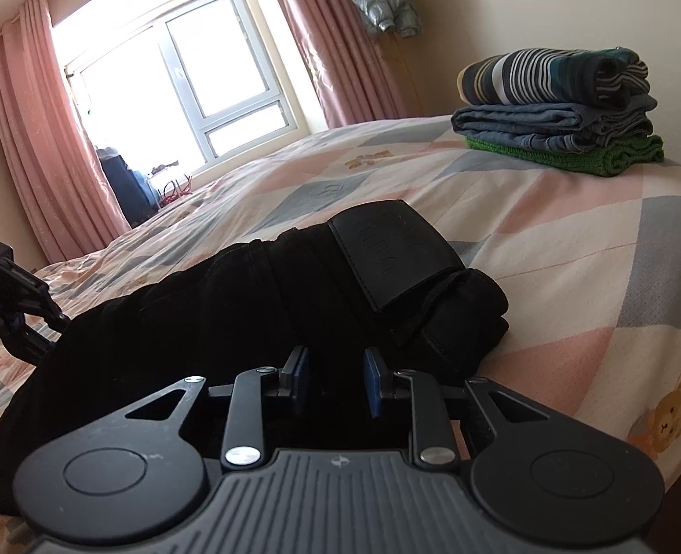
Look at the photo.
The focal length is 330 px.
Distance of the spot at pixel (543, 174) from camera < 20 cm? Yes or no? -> no
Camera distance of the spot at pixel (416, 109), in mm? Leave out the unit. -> 1967
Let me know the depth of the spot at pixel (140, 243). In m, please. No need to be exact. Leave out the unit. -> 0.95
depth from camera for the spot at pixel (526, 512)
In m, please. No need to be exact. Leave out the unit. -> 0.04
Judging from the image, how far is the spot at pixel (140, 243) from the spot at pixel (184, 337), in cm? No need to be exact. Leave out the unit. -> 100
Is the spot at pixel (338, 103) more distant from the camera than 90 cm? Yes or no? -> yes
